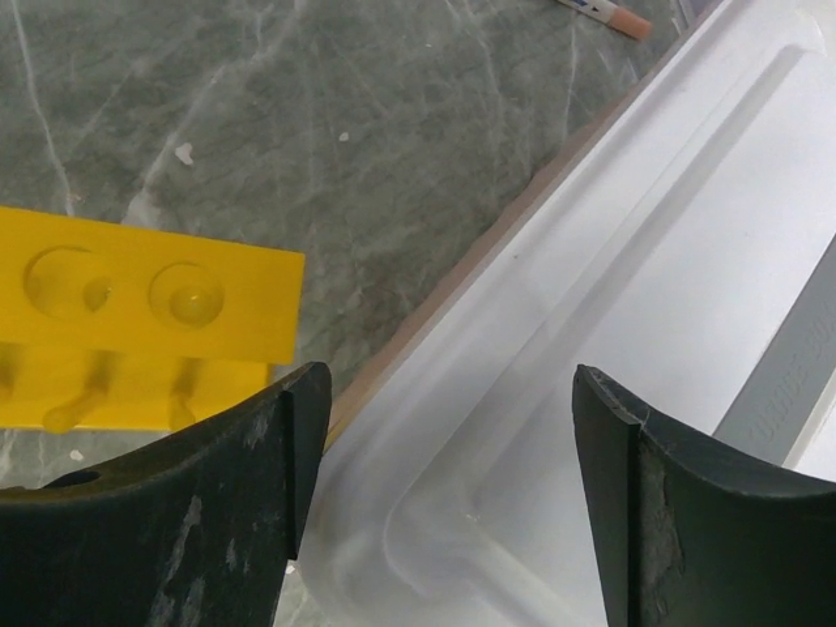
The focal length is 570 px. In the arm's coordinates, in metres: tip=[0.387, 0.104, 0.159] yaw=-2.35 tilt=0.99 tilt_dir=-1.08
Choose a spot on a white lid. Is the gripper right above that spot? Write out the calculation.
White lid: pixel (642, 284)
Where the gripper would land: (443, 380)
Error right in the picture ≈ 0.069 m
Error up in the picture ≈ 0.030 m
Picture right, in the arm's axes = (cos(yaw), sin(yaw)) = (cos(-2.35), sin(-2.35)) = (-0.703, -0.711)
Picture up, in the arm's axes = (-sin(yaw), cos(yaw)) = (0.711, -0.703)
Move = error right · picture right + error up · picture up = 0.069 · (-0.703, -0.711) + 0.030 · (0.711, -0.703) = (-0.027, -0.070) m
New position = tip + move = (0.387, 0.104) + (-0.027, -0.070) = (0.360, 0.034) m
Distance to move = √((-0.027)² + (-0.070)²) = 0.075 m
Lined up (within 0.02 m)? 0.075 ≥ 0.02, so no
